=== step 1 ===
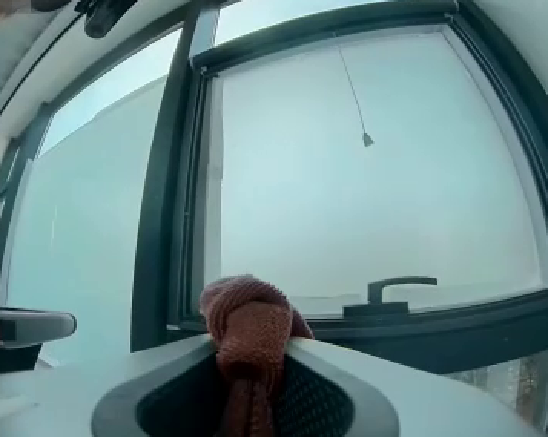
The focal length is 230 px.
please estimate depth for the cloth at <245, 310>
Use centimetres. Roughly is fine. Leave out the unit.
9

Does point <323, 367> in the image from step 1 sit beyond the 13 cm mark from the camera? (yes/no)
no

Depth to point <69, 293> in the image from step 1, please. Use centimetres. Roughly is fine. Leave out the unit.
69

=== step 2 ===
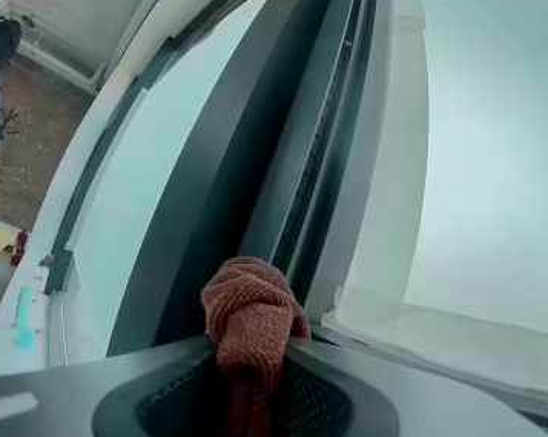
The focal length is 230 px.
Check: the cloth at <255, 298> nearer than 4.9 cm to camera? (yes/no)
no

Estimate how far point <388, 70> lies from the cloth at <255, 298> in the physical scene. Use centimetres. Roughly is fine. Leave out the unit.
27

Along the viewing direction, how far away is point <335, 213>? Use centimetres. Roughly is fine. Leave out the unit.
15

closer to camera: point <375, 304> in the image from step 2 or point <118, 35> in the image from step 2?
point <375, 304> in the image from step 2

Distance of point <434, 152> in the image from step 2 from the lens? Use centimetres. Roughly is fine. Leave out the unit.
17

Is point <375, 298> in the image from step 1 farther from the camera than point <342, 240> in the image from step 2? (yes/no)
yes

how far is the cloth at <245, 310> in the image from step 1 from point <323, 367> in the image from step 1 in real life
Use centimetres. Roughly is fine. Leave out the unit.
4

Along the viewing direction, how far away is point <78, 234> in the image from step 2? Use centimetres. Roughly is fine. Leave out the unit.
131

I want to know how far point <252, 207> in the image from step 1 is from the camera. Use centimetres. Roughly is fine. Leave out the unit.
56

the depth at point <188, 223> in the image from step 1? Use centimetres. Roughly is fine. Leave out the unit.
52

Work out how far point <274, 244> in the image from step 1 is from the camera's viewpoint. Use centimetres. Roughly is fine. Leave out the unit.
52

